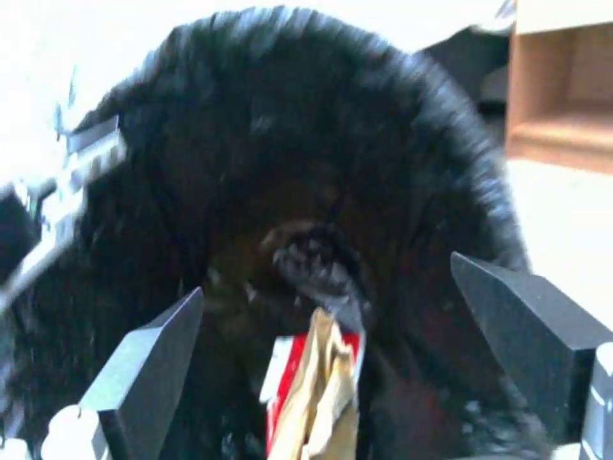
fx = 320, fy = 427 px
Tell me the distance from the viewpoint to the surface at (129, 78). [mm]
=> Approx. 185 mm.
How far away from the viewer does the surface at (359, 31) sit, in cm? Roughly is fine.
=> Approx. 18 cm.
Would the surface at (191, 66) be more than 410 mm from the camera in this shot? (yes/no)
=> No.
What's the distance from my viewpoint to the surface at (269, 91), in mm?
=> Approx. 218 mm.
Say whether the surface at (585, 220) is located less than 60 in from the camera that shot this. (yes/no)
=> Yes.
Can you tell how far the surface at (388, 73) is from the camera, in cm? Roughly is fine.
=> Approx. 18 cm.
